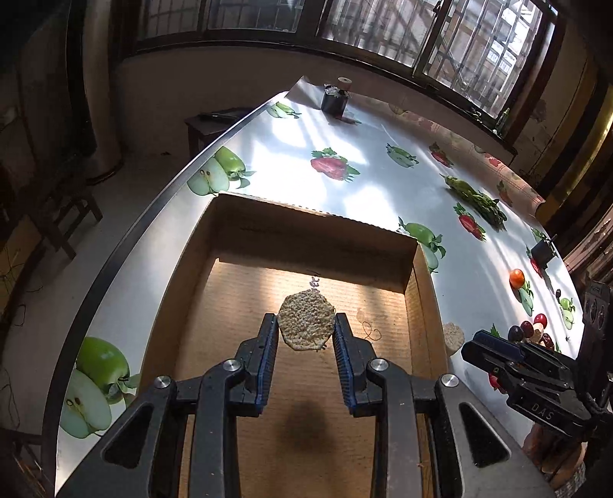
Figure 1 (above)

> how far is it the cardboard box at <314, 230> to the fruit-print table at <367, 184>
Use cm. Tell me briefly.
About 16 centimetres, straight-line.
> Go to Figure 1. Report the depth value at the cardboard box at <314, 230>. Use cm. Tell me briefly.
Estimated at 22 centimetres.
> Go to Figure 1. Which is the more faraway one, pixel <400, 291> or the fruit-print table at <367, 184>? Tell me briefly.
The fruit-print table at <367, 184> is more distant.
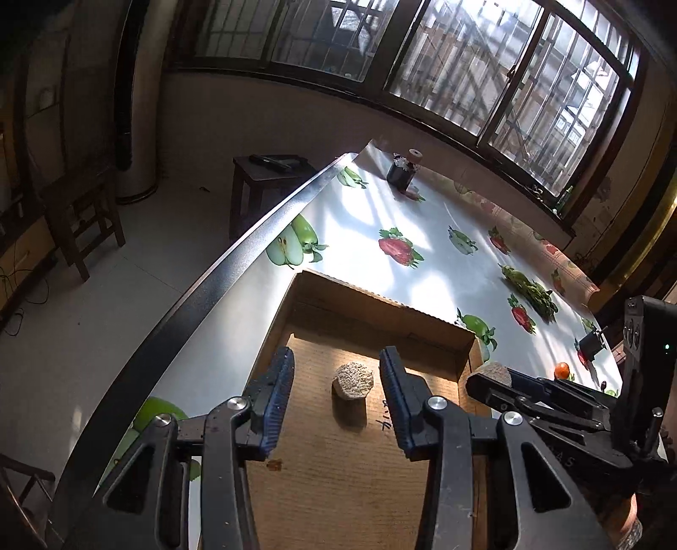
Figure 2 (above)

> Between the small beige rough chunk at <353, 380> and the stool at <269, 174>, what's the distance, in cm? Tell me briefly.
It's about 101 centimetres.
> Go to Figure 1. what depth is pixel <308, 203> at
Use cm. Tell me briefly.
About 27 centimetres from the camera.
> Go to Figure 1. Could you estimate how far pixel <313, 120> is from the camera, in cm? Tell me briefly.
Maybe 44 centimetres.
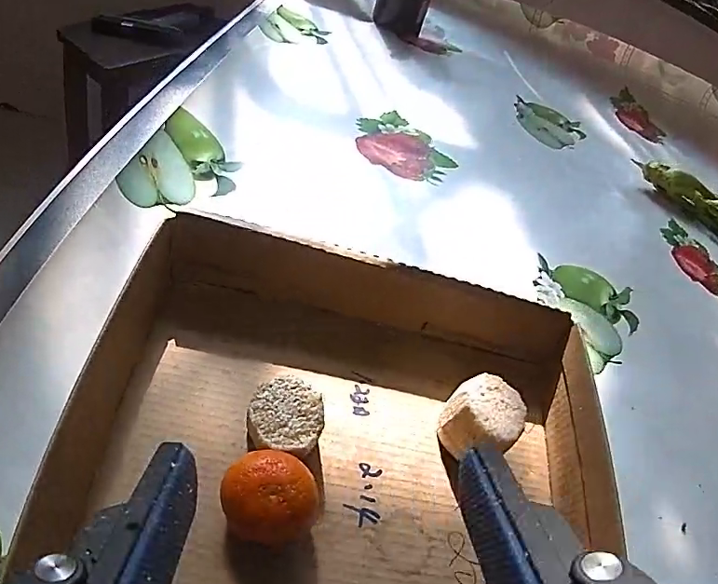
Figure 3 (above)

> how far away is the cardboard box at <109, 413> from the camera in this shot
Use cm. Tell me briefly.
Roughly 20 centimetres.
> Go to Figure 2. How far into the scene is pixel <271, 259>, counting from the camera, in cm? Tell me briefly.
About 26 centimetres from the camera.
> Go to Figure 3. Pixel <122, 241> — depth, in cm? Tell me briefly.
Depth: 26 centimetres.
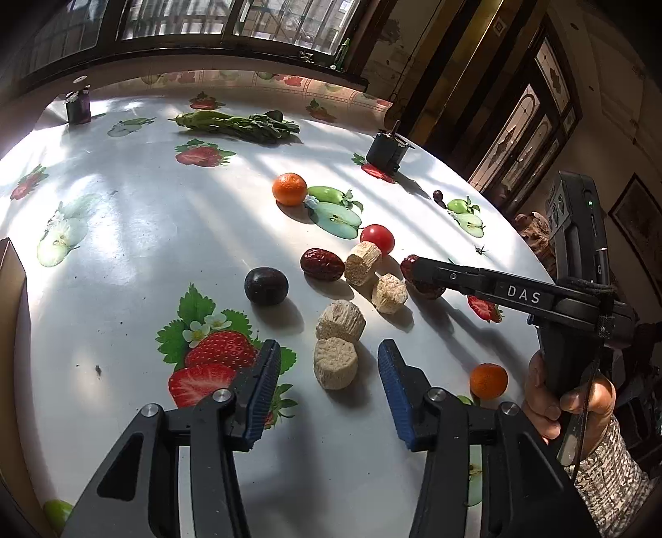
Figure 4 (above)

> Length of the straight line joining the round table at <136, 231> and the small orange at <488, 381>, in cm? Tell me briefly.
Looks like 30 centimetres.
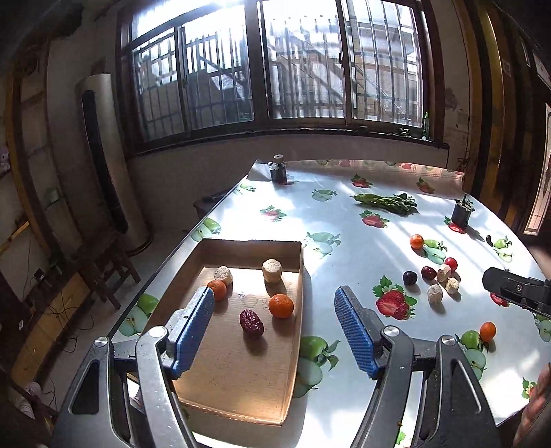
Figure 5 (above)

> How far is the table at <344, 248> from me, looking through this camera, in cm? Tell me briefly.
42 centimetres, roughly.
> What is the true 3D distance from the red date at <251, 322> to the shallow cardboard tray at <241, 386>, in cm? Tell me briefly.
~9 centimetres
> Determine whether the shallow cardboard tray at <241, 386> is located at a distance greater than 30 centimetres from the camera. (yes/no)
no
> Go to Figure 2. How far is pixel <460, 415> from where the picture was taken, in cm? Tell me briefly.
I'd estimate 7 centimetres.
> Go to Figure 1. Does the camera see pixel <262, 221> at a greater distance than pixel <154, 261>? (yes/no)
yes
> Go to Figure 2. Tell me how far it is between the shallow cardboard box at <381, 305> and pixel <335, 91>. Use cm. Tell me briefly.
They're about 120 centimetres apart.
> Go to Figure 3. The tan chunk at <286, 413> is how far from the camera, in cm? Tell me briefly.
It's about 21 centimetres away.
